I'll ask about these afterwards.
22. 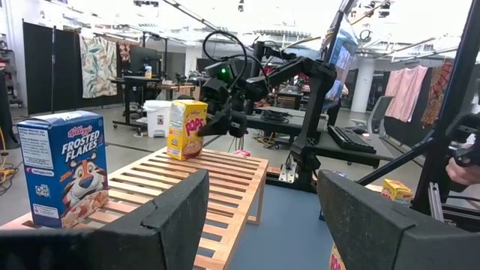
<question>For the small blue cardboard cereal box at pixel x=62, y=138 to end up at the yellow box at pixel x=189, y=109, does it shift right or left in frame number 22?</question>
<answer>right</answer>
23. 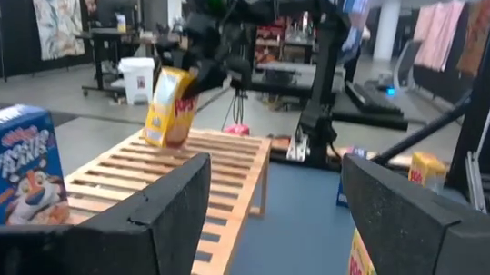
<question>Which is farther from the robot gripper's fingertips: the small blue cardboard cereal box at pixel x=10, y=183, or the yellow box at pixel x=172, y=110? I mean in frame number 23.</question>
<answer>yellow box</answer>
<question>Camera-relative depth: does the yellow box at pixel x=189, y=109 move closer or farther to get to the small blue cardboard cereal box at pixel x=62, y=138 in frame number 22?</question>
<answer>closer</answer>
